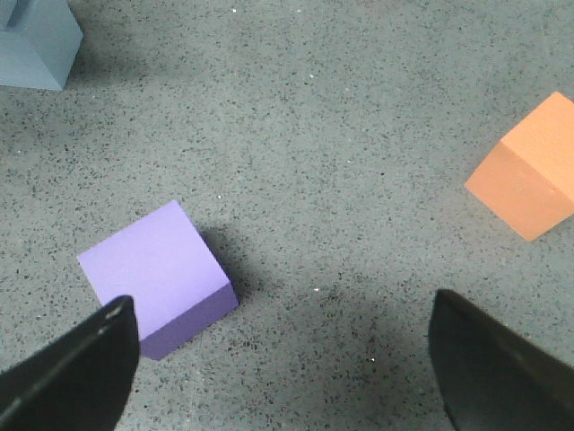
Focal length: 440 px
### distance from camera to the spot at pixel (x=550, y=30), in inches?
15.5in.

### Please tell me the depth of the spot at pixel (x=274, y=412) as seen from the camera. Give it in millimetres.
264mm.

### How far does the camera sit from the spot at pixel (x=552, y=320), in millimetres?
289mm.

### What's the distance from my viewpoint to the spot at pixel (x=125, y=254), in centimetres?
24.1cm.

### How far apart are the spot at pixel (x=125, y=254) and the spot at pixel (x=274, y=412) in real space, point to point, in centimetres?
12.8cm.

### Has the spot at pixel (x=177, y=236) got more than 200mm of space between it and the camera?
Yes.

